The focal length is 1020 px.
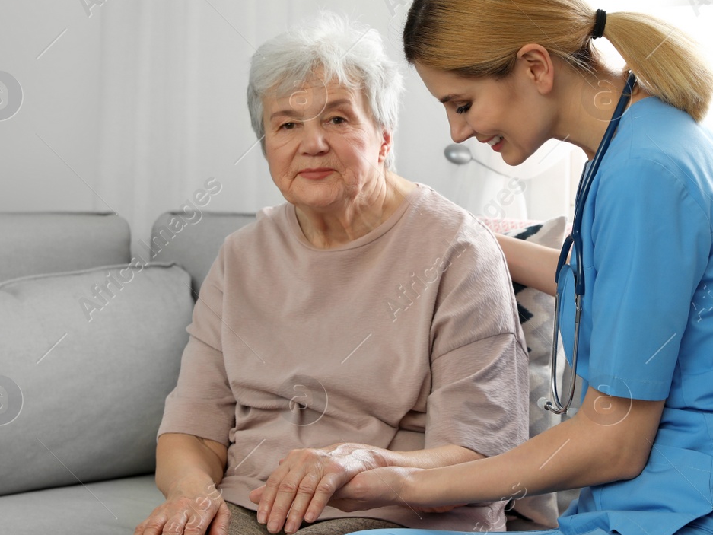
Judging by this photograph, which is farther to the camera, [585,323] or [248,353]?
[248,353]

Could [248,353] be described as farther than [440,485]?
Yes

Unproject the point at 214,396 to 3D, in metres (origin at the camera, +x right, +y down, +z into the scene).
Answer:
(-0.25, 0.22, 1.82)

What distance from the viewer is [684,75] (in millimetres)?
1223

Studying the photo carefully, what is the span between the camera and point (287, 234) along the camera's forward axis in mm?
1859

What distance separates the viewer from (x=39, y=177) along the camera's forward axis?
9.93ft

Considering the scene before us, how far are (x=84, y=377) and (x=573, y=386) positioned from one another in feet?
3.75

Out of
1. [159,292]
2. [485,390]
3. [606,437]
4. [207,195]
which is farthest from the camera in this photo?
[207,195]

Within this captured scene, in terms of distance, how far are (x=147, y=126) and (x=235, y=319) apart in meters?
1.56

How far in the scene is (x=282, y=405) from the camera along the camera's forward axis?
68.3 inches

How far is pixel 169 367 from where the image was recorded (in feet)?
7.25

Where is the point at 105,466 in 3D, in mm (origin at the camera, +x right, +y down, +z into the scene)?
(-507, 404, 2135)

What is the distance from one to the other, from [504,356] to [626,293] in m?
0.50

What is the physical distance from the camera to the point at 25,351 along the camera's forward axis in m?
2.06

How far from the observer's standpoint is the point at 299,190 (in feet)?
5.74

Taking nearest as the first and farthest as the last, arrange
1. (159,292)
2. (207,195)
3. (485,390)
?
1. (485,390)
2. (159,292)
3. (207,195)

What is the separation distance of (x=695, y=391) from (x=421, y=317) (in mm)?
543

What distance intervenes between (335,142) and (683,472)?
0.84m

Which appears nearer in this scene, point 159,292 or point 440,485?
point 440,485

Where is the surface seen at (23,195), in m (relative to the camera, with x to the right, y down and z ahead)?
(-0.94, -0.20, 2.99)

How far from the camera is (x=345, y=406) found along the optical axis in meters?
1.69

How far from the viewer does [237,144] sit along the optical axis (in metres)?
3.13

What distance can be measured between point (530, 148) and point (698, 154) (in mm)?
249
